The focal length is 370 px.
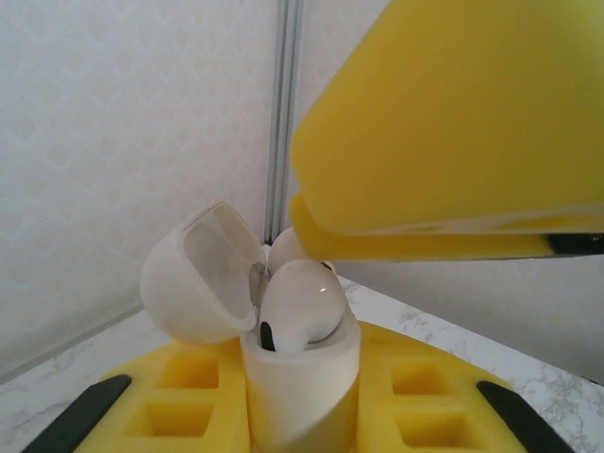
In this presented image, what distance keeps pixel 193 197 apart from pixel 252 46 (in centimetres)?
29.3

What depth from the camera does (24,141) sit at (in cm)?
40.8

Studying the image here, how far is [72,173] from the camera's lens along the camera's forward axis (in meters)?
0.47

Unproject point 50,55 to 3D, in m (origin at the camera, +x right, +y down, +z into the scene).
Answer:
(-0.273, -0.187, 0.402)

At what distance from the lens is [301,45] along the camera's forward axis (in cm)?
72.9

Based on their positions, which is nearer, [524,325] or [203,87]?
[203,87]

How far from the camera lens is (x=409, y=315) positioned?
658 mm

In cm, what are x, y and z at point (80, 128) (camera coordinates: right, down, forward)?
(-27.1, -12.1, 45.5)

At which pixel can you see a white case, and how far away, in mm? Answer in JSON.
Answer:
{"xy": [302, 377], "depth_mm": 57}

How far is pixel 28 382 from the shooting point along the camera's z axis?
1.489 ft

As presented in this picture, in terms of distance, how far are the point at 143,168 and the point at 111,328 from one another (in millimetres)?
247

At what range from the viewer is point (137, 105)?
0.51m

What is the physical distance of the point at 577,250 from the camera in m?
0.09

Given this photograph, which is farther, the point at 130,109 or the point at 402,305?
the point at 402,305

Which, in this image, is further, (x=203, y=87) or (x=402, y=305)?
(x=402, y=305)

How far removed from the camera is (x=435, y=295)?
0.73 meters

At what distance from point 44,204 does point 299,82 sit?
514mm

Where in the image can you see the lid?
(204, 273)

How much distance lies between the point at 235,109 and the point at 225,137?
0.182 ft
